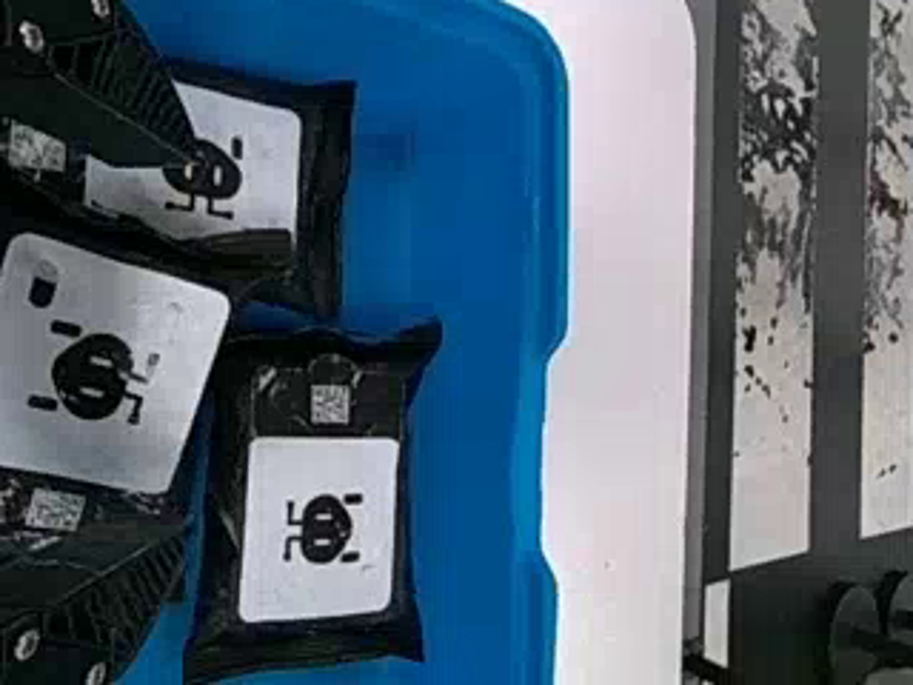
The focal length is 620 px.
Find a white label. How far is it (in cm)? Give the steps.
Location: (101, 338)
Edges: (58, 475), (124, 262)
Size in the image = √((124 − 58)² + (475 − 262)²) = 223 px
Physical size ≈ 6.5 cm
Depth = focal length × physical size ÷ size in the image = 620 × 6.5 ÷ 223 = 18.1 cm
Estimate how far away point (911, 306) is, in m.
2.226
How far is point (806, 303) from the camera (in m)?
1.859
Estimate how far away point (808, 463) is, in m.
1.863
